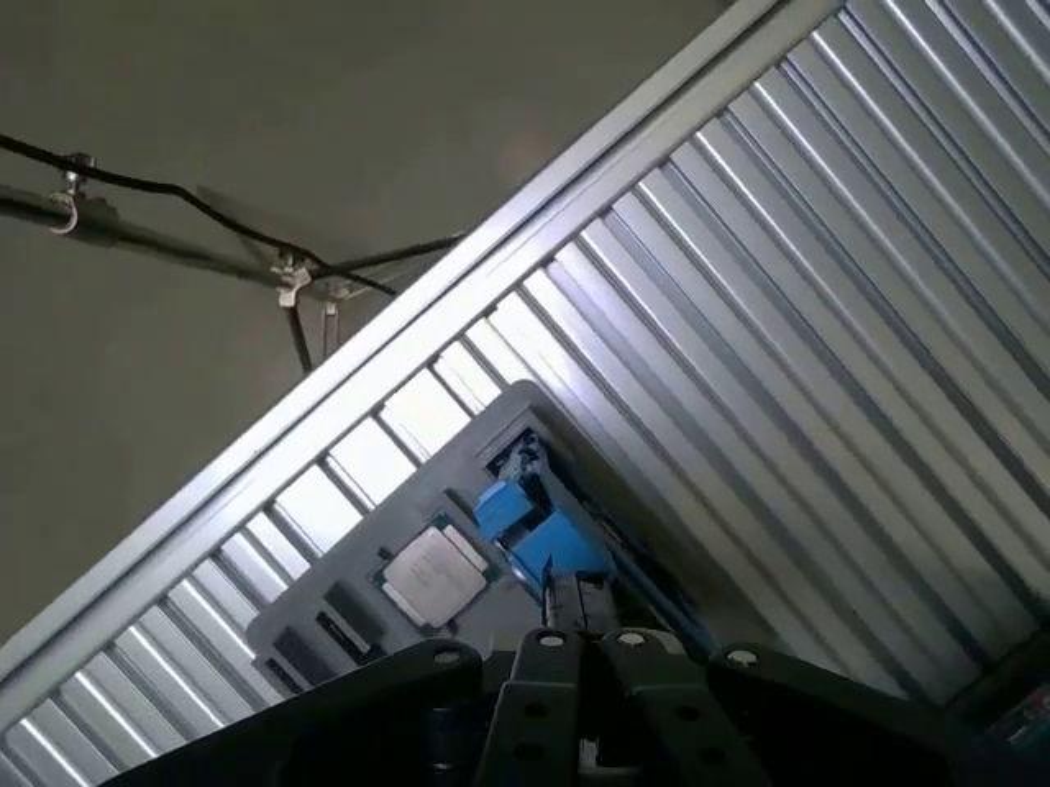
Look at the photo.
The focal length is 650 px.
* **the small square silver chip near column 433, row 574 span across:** 4.9 cm
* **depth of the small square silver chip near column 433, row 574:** 32.7 cm
